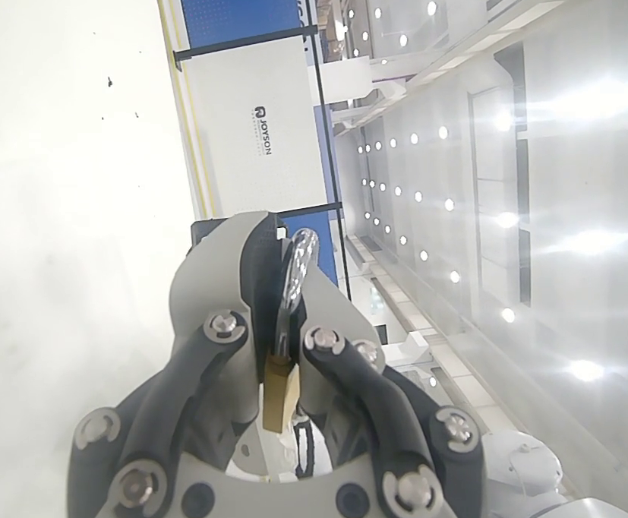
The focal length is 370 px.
Input: What is the depth value of pixel (389, 142) in meters? Use a full sentence.
Output: The depth at pixel (389, 142) is 7.41 meters.
Input: Tell which is farther away: pixel (44, 219) or pixel (428, 5). Use a full sentence.
Output: Of pixel (44, 219) and pixel (428, 5), the more distant from the viewpoint is pixel (428, 5).
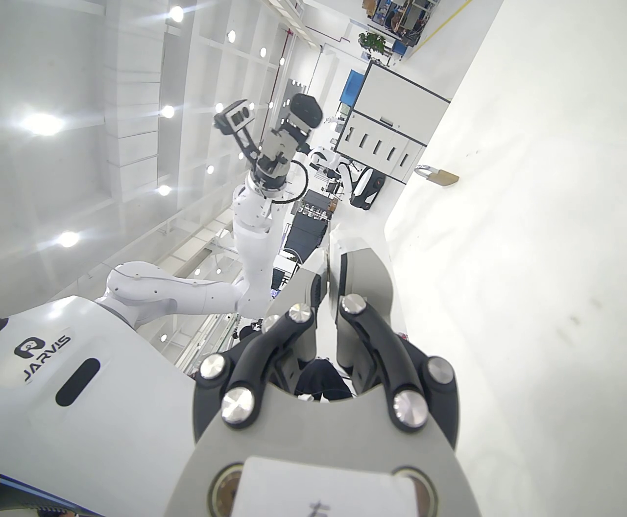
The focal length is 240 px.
Input: What is the depth value of pixel (224, 246) in meters? Use a full sentence.
Output: The depth at pixel (224, 246) is 5.58 meters.
Input: Tell which is farther away: pixel (456, 205) or pixel (482, 313). Use a full sentence.
Output: Of pixel (456, 205) and pixel (482, 313), the more distant from the viewpoint is pixel (456, 205).
